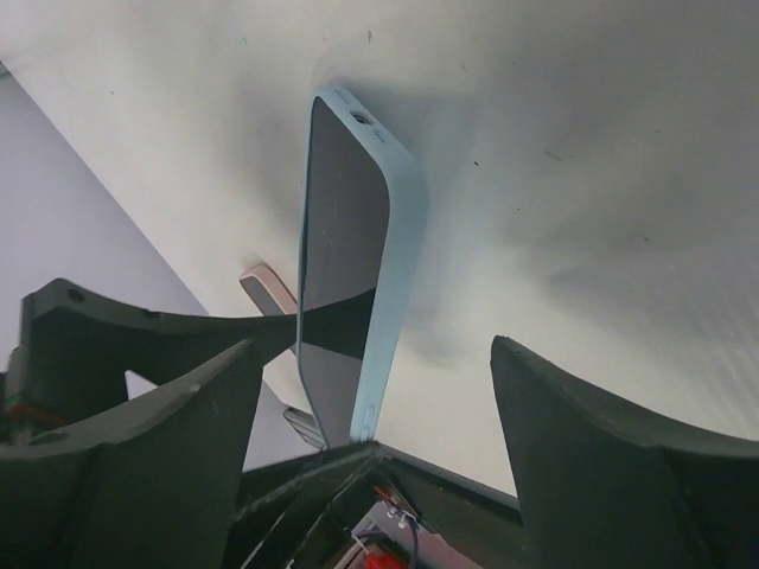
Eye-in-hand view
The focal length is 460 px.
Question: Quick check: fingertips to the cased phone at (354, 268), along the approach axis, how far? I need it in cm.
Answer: The cased phone at (354, 268) is 2.6cm ahead.

